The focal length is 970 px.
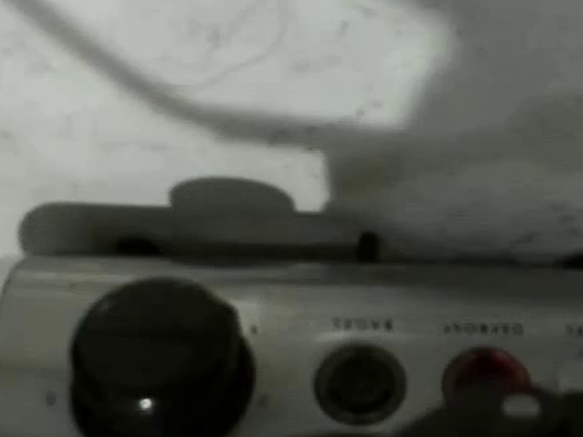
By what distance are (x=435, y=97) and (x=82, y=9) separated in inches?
2.42

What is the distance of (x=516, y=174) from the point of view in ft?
0.631

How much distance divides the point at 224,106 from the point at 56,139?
33mm

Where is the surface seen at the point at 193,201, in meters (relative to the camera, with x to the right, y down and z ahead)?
(-0.019, -0.003, 0.206)

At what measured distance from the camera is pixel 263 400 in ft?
0.566

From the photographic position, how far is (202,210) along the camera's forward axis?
20.8cm

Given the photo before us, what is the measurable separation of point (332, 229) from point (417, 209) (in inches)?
0.76

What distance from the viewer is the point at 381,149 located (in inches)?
7.47

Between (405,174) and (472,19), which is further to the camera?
(405,174)

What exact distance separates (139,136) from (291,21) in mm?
41

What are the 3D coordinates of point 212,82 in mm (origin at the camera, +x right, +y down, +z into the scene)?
(-13, -24, 180)

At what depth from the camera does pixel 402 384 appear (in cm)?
17.3

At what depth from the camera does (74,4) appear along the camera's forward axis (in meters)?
0.169

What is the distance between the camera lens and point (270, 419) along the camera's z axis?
0.171 m

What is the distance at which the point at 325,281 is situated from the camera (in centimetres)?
18.7

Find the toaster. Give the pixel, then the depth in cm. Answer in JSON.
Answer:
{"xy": [282, 388], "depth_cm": 17.3}

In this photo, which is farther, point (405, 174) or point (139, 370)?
point (405, 174)
